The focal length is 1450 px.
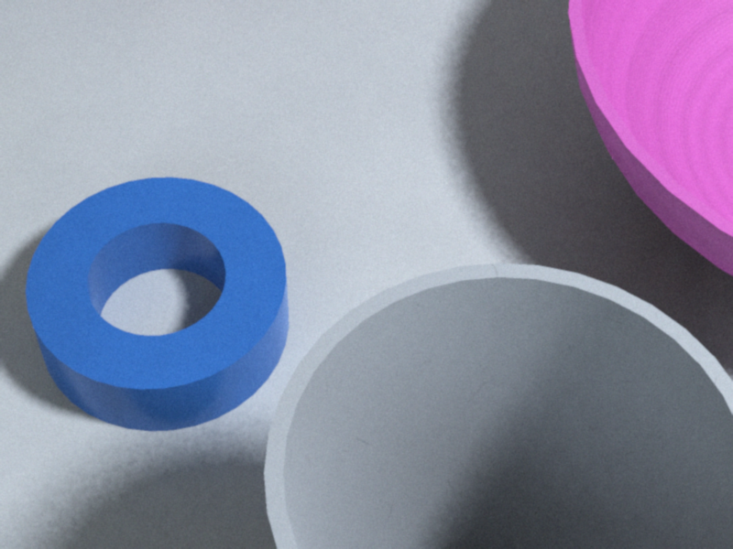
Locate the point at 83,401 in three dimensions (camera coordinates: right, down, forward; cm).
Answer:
(-6.5, 2.9, 33.1)

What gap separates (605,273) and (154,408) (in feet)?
0.384

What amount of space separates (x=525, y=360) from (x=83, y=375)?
0.350 ft

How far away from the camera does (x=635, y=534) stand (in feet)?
0.904

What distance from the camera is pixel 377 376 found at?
25.8 cm

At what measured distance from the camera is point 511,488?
0.967 ft

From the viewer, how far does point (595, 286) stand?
249 millimetres

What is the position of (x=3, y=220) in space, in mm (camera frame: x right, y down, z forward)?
(-93, -14, 368)

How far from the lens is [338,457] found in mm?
261

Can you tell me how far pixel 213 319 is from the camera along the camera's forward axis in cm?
32.9

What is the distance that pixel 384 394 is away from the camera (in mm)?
263

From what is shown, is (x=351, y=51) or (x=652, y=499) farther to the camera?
(x=351, y=51)

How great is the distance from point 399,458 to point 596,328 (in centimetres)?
5.0

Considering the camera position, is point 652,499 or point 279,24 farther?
point 279,24

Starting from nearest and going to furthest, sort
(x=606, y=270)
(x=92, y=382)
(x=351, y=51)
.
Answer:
(x=92, y=382), (x=606, y=270), (x=351, y=51)

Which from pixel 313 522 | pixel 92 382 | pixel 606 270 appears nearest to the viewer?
pixel 313 522

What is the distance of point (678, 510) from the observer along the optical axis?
25.8cm

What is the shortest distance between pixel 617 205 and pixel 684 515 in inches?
5.23

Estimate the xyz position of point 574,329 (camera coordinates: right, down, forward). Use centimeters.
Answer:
(3.7, 1.0, 25.6)

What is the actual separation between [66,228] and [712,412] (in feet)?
0.551

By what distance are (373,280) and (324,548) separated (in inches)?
4.21

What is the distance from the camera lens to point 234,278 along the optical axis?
13.20 inches
